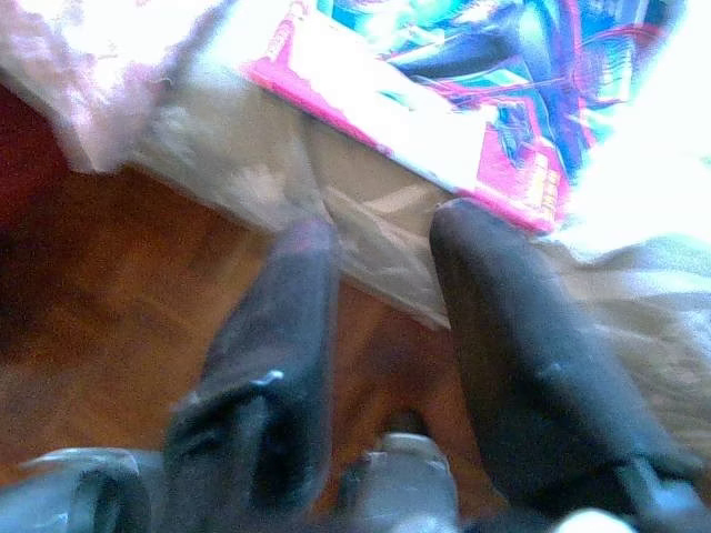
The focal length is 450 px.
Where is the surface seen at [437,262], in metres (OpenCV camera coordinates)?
(0.018, 0.000, 0.096)

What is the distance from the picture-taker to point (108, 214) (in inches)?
33.17

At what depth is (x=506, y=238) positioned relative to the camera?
0.246 ft

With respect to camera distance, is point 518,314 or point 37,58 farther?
point 37,58

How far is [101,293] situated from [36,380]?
0.693 feet

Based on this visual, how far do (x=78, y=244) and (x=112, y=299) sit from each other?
0.126m

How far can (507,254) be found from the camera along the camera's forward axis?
0.070 meters

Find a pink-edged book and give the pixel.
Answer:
(479, 100)

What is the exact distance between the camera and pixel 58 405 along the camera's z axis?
843 millimetres

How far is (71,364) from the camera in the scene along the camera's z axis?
845 mm

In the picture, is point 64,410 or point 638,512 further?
point 64,410

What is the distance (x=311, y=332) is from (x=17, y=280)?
1.029 m

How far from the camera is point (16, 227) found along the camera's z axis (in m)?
0.861

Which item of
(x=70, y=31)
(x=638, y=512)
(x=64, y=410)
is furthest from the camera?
(x=64, y=410)

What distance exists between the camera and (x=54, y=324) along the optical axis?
852 mm

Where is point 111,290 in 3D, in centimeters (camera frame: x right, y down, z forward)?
(-45.8, 5.0, 84.0)

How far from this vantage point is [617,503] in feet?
0.191

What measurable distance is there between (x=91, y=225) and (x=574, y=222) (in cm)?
87.5
